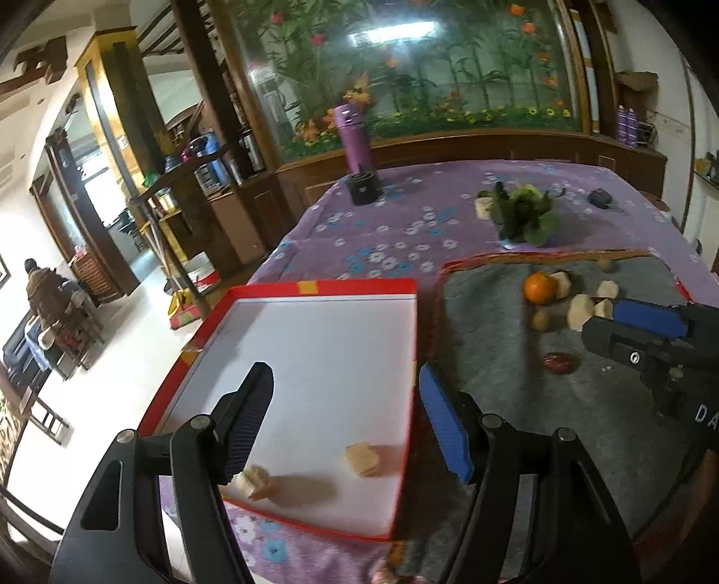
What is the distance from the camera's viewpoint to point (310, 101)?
117.6 cm

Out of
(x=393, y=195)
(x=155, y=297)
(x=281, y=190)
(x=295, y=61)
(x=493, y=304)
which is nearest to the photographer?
(x=493, y=304)

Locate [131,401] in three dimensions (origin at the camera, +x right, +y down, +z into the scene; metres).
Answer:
(-1.438, 0.722, 1.350)

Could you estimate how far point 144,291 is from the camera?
265.4cm

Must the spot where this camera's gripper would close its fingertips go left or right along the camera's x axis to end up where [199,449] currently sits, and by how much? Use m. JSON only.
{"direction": "left", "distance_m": 0.040}

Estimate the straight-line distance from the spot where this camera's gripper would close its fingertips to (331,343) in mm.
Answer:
155

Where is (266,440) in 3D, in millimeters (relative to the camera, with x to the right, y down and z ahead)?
(-69, 127, 211)

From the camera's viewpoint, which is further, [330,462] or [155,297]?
[155,297]

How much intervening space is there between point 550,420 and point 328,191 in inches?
27.38

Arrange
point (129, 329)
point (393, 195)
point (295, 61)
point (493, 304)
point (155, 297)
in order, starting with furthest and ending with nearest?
point (155, 297) → point (129, 329) → point (295, 61) → point (393, 195) → point (493, 304)

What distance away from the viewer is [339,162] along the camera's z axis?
131.0 cm

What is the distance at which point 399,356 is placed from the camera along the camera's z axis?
0.253 m

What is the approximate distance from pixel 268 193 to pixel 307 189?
0.733ft

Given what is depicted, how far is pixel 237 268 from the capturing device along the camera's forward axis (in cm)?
109.5

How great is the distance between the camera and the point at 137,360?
167.8 centimetres

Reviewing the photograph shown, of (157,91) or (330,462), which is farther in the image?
(157,91)

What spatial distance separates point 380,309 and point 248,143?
5.073ft

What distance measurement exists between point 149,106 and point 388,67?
1794 millimetres

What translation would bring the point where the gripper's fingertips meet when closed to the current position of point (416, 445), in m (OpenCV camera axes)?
(0.053, 0.077, 0.048)

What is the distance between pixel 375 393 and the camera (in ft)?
0.745

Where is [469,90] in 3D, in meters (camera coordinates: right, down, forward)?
(0.610, -1.001, 0.984)

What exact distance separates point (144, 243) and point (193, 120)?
133.48 inches

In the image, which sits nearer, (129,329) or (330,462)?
(330,462)

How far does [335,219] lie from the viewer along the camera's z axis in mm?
554

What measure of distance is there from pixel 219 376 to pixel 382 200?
468 mm

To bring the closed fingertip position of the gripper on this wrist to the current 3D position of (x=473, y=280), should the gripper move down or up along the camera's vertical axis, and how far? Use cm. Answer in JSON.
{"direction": "up", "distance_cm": 5.0}

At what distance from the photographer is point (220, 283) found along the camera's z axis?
1060 millimetres
